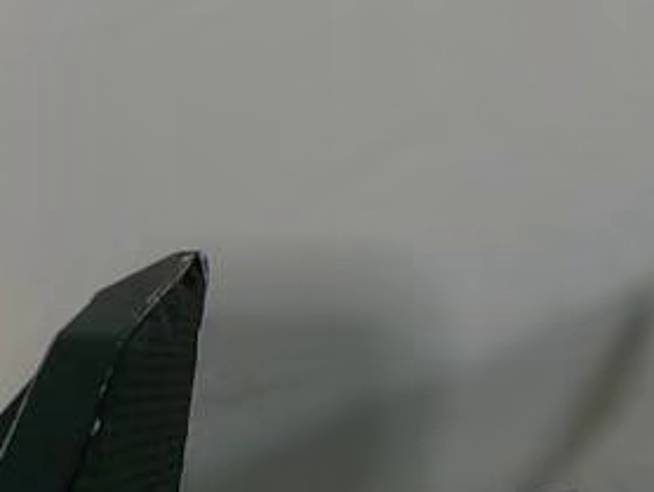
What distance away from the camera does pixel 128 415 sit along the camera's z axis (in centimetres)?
8.7

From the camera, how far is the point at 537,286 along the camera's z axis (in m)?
0.158

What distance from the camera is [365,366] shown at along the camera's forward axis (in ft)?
0.523

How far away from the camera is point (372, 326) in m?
0.156

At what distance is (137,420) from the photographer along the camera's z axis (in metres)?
0.089
